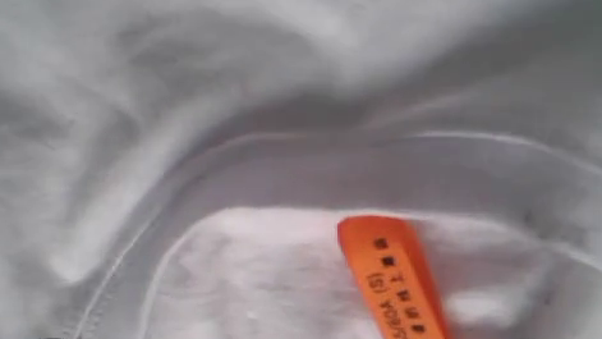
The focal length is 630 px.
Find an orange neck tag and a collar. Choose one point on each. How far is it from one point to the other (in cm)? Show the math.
Orange neck tag: at (399, 296), depth: about 14.7 cm
Collar: at (261, 146), depth: about 14.5 cm
Difference across the image: about 4.7 cm
Depth difference = 14.7 - 14.5 = 0.2 cm
Total distance = sqrt(difference across the image^2 + depth difference^2) = sqrt(4.7^2 + 0.2^2) = 4.7 cm
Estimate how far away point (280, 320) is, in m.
0.159
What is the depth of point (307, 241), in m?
0.150
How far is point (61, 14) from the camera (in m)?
0.144
